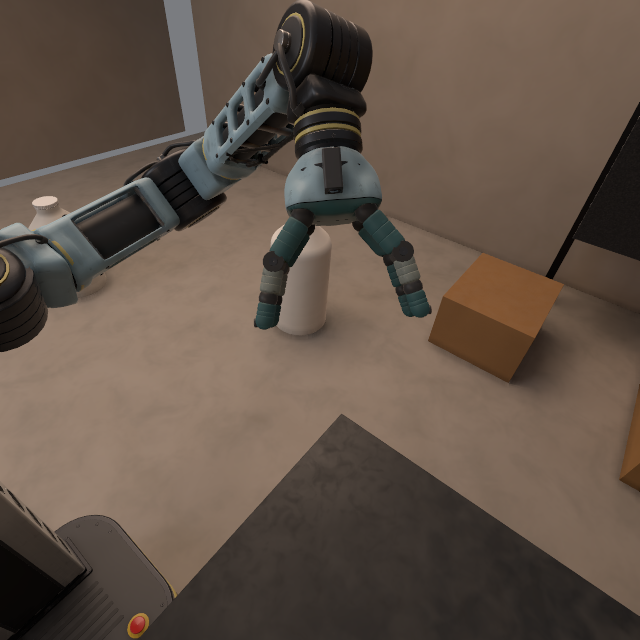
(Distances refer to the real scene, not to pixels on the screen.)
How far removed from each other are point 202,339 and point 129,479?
0.724 m

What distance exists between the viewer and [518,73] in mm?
2063

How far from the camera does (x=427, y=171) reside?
2640 mm

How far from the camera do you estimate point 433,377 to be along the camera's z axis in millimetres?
1850

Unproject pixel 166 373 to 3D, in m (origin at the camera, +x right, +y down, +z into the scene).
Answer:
(-0.696, 0.243, 1.785)

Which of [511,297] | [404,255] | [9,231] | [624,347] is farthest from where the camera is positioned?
[624,347]

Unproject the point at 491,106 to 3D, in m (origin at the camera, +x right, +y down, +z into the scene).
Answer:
(0.965, -1.202, 2.216)

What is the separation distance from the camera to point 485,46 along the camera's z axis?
209.2 cm

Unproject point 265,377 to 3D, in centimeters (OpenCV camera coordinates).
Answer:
(-24.9, 26.3, 179.8)

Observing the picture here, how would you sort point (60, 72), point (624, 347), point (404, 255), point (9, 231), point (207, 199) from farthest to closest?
point (60, 72)
point (624, 347)
point (207, 199)
point (9, 231)
point (404, 255)

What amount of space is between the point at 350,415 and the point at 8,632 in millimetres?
1180

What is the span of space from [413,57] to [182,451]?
2472 millimetres

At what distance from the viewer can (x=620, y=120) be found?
1.908m

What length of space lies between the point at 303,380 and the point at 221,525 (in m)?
0.679

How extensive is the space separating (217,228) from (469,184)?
1.701m

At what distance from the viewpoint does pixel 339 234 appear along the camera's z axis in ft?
9.105

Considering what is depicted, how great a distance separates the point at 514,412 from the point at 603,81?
162.7 centimetres

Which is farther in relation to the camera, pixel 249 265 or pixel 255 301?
pixel 249 265

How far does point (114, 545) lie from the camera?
3.424 feet

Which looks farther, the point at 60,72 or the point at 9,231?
the point at 60,72

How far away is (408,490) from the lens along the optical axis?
680 mm

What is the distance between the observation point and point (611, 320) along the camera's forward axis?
7.315ft

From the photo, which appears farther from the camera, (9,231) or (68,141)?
(68,141)
